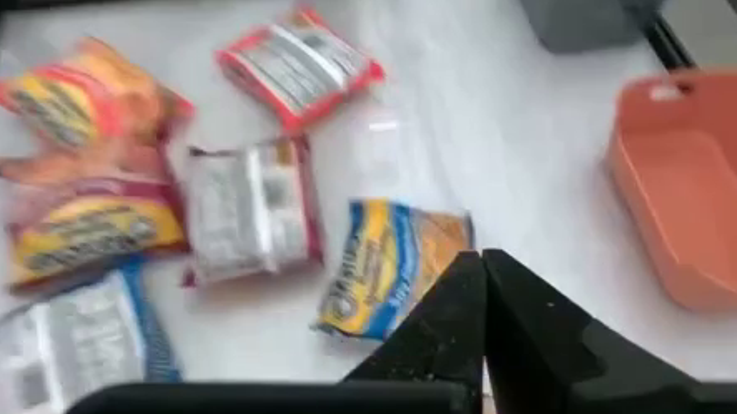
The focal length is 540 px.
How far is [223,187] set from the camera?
45.5cm

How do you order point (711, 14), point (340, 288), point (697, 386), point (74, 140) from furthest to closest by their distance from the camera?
point (711, 14)
point (74, 140)
point (340, 288)
point (697, 386)

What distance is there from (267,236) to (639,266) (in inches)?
12.16

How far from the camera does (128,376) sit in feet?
1.275

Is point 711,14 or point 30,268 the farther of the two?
point 711,14

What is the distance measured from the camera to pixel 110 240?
1.436ft

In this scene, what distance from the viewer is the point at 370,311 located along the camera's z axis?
1.327ft

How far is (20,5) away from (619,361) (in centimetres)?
74.6

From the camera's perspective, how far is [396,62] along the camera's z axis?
0.571 m

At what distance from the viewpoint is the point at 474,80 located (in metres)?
0.553

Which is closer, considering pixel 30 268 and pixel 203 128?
pixel 30 268

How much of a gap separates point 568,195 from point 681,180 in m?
0.110

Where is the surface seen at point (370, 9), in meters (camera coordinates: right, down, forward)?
(0.003, -0.229, 0.616)

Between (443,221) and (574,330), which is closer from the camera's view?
(574,330)

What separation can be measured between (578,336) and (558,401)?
1.0 cm

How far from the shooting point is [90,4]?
0.633 m

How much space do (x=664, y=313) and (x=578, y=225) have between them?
3.91 inches

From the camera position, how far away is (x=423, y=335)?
70 mm

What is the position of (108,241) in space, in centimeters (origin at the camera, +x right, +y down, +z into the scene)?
(-19.8, 2.6, 43.7)

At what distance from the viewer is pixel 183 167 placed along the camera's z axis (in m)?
0.512

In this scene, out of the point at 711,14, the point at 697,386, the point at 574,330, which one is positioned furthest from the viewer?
the point at 711,14

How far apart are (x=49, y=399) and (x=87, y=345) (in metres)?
0.038

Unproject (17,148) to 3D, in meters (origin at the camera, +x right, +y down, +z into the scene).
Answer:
(-0.322, -0.055, 0.528)
